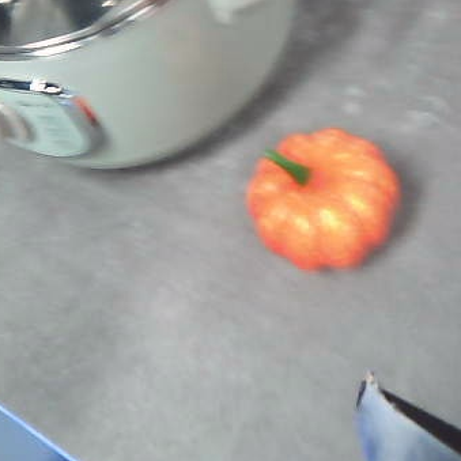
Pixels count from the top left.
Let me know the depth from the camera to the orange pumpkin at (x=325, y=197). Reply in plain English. Seen from the camera, the orange pumpkin at (x=325, y=197) lies at a depth of 13.4 inches.
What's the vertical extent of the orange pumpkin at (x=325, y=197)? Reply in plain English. The orange pumpkin at (x=325, y=197) rises 2.3 inches from the table.
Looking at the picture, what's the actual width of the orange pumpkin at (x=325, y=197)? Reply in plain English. The physical width of the orange pumpkin at (x=325, y=197) comes out to 3.3 inches.
